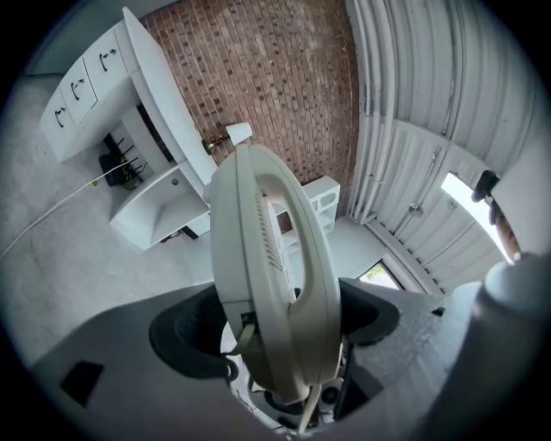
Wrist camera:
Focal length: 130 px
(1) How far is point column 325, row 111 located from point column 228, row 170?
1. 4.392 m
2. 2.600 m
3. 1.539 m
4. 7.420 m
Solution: 3
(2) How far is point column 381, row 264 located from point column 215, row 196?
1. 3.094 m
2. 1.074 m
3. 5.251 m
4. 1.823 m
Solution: 1
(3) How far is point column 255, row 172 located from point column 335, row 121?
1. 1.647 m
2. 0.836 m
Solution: 1
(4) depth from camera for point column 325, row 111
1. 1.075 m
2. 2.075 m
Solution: 1
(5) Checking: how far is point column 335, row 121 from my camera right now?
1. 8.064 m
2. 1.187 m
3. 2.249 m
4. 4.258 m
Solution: 2
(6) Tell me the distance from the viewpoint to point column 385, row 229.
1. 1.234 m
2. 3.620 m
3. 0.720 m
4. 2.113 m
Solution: 4
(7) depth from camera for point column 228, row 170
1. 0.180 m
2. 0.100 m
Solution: 2
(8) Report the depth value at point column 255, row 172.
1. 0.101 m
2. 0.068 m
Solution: 1
